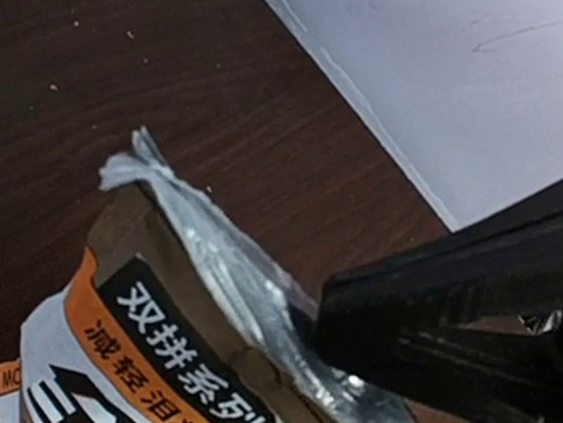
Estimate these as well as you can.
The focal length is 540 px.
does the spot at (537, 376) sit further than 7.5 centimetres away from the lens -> yes
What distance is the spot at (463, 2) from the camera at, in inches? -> 22.6 inches or so.
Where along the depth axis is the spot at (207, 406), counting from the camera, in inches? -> Close to 5.6 inches.
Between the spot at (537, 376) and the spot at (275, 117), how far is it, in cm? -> It comes to 50.2 centimetres.
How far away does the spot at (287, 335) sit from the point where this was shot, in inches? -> Maybe 4.1 inches.
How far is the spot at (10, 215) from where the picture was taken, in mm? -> I'd say 391 millimetres.
